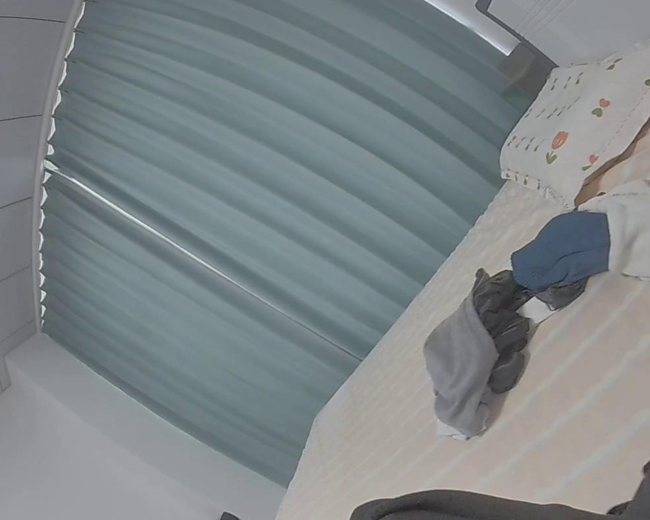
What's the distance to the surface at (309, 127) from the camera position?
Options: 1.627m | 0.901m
1.627m
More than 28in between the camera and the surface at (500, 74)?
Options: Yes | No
Yes
